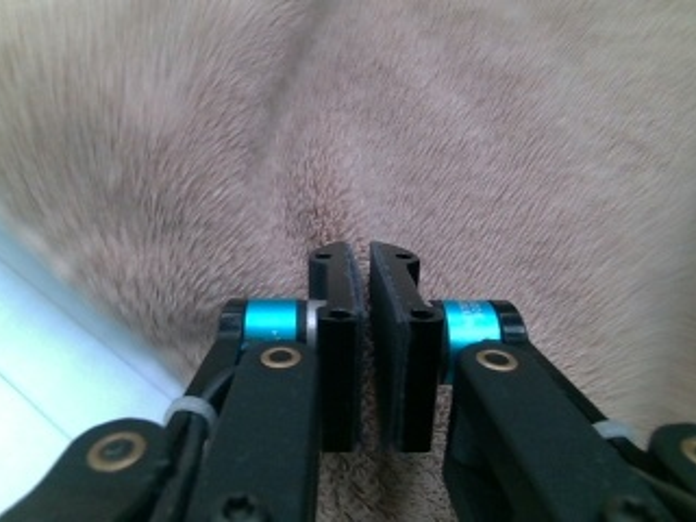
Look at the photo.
[request] what depth is the spot at pixel x=51, y=481 at
(in cm) Digits only.
[reply] 5.0
[request] Which is further into the scene, the spot at pixel x=172, y=266 or the spot at pixel x=249, y=159?
[reply] spot at pixel x=249, y=159
[request] What's the straight distance from the spot at pixel x=196, y=286 over to the spot at pixel x=68, y=440, in cm? Digits only.
[reply] 4.6
[request] depth from camera for the spot at pixel x=68, y=440
(in cm) Digits only.
[reply] 10.0
[request] camera to the spot at pixel x=57, y=381 distance pls
(in cm) Digits only.
[reply] 10.6
[request] distance from camera to the spot at pixel x=196, y=286, in cm? Digits only.
[reply] 9.7
[request] In this picture, how far from the camera is the spot at pixel x=105, y=246, in cm? Digits only.
[reply] 9.7
